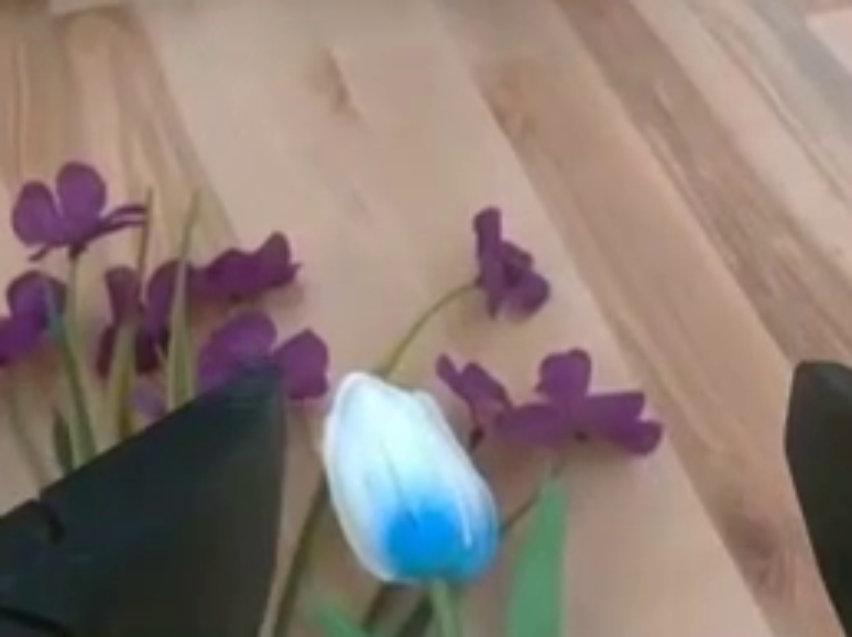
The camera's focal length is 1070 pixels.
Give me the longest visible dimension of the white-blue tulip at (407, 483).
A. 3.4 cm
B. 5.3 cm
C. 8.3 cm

B

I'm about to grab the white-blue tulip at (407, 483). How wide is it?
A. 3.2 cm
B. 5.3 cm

A

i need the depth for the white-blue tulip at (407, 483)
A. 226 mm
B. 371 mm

A

